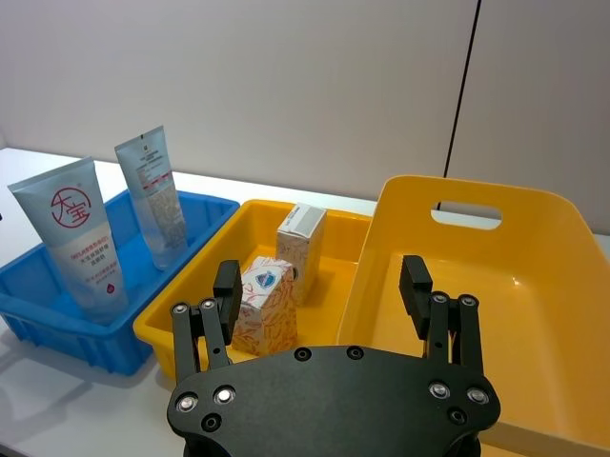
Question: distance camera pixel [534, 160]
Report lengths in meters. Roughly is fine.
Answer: Around 0.52 meters

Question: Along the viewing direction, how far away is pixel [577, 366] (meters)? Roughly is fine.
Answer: Around 0.33 meters

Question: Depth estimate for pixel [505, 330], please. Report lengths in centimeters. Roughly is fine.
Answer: Around 40 centimeters

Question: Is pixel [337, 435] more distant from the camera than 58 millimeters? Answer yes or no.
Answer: Yes

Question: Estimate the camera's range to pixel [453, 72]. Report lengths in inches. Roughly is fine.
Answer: Around 19 inches

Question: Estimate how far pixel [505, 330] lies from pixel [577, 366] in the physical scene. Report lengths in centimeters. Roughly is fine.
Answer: Around 8 centimeters

